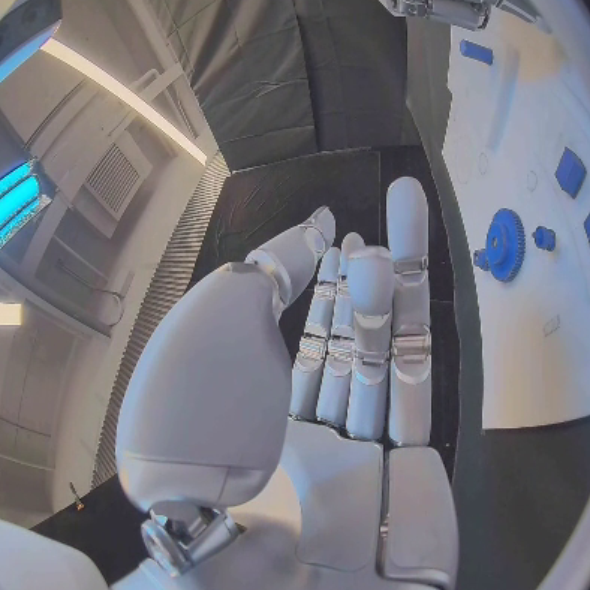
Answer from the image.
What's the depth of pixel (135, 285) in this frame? roughly 51.1 inches
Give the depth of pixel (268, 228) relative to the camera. roughly 42.7 inches
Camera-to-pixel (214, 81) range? roughly 39.0 inches
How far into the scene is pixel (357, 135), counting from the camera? roughly 43.0 inches
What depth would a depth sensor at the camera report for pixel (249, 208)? roughly 48.1 inches
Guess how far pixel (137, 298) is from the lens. roughly 48.3 inches
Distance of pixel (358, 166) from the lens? roughly 42.2 inches
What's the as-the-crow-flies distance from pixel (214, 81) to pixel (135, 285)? roughly 52.8 inches
